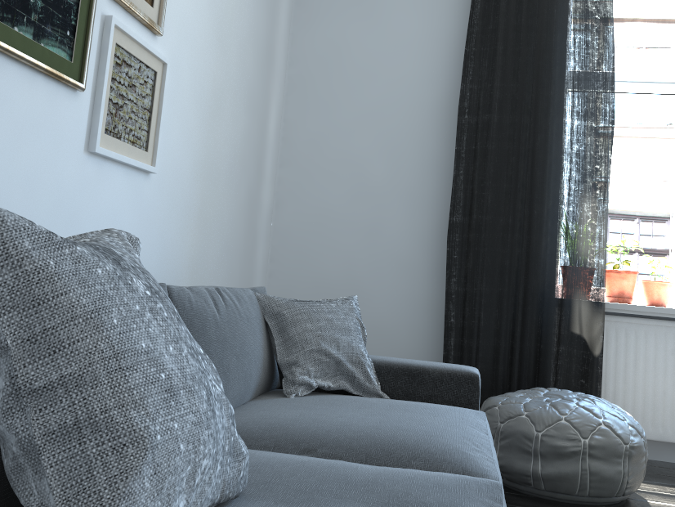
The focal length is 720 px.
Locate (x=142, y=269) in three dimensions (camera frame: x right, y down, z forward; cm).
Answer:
(-31, 3, 115)

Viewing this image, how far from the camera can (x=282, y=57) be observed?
3993 millimetres

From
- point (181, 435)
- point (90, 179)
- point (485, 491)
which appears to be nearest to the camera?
point (181, 435)

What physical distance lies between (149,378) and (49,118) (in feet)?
3.66

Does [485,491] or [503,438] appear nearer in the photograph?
[485,491]

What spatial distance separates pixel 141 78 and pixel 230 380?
102cm

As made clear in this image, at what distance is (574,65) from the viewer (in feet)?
12.2

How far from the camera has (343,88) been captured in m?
4.04

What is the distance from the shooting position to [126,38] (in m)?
2.15

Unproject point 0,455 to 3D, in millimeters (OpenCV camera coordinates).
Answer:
(-475, 284, 1027)

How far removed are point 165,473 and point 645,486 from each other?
9.41 feet

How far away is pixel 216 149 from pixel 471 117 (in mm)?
1452

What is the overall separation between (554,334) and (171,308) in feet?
9.43

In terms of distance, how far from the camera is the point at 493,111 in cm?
374

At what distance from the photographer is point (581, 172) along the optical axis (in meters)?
3.69

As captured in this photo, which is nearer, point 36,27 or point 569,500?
point 36,27

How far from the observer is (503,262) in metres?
3.72

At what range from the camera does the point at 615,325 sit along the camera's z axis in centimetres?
378

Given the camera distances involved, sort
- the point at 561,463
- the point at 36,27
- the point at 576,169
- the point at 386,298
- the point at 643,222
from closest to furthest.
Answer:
the point at 36,27
the point at 561,463
the point at 576,169
the point at 386,298
the point at 643,222

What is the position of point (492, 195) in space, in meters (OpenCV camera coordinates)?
(0.80, -0.30, 3.73)

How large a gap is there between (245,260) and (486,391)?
1.38 metres

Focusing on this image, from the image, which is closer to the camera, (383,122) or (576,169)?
(576,169)

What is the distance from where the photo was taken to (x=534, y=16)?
12.3 feet
